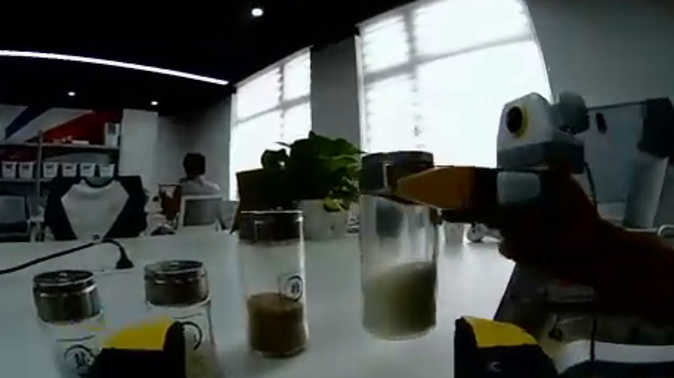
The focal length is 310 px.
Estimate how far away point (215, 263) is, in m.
0.635
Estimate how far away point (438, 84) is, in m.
2.393
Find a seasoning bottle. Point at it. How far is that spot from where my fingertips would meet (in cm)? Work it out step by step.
Where the fingertips would meet: pixel (316, 307), depth ~ 12.4 cm
Seasoning bottle: pixel (271, 234), depth ~ 23.3 cm
Ahead = object depth - fingertip depth = 23.3 - 12.4 = 10.9 cm
Right of the fingertips ~ -3.6 cm
Down from the fingertips ~ -1.5 cm
Distance = sqrt(ahead**2 + right**2 + down**2) = sqrt(10.9**2 + (-3.6)**2 + (-1.5)**2) = 11.6 cm
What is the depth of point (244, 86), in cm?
434.9
